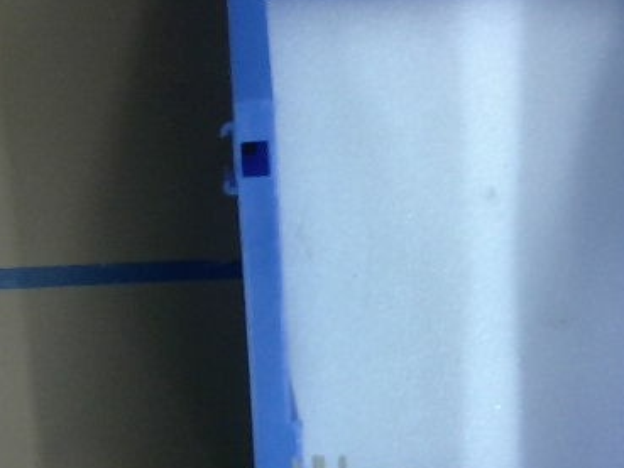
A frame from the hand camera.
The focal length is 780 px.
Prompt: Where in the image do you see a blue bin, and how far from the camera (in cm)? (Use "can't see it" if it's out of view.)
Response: (242, 196), 24.2 cm

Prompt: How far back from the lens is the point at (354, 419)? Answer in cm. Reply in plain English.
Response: Maybe 37.0 cm.

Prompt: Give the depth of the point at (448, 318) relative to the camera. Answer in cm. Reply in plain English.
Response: I'd estimate 37.1 cm.

